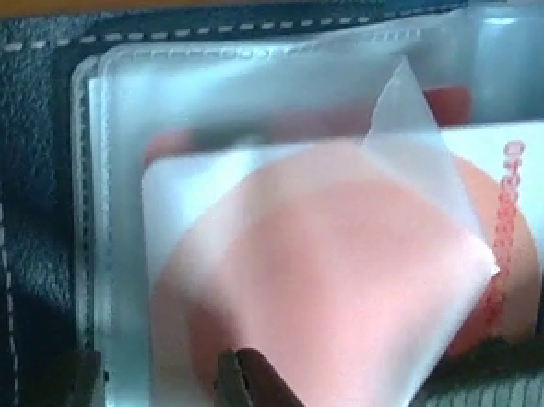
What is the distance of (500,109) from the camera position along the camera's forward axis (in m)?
0.117

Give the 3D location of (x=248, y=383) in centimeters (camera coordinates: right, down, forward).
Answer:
(-0.3, 2.0, 8.4)

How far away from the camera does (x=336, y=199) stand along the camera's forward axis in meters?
0.099

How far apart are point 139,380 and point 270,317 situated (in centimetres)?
1.9

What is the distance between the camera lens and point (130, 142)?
0.282 ft

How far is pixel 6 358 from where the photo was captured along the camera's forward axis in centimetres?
8.9

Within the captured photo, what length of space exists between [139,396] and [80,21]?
50mm

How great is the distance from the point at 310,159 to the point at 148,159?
2.2 centimetres

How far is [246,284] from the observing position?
3.80 inches

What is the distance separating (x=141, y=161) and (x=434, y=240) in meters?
0.044

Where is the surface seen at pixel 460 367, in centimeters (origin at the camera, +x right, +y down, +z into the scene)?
(2.5, 2.2, 10.8)

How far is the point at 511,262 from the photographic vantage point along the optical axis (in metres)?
0.114

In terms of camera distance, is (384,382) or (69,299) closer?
(69,299)

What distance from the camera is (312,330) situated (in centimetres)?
10.3

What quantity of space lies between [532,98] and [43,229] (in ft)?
0.261

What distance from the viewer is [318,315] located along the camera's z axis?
0.102 metres

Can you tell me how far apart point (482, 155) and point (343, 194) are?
2.4 cm

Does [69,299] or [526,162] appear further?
[526,162]

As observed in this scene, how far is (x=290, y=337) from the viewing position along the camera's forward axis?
0.102 metres

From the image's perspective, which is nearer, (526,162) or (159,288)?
(159,288)

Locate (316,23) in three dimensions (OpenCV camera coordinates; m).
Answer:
(0.006, -0.024, 0.098)
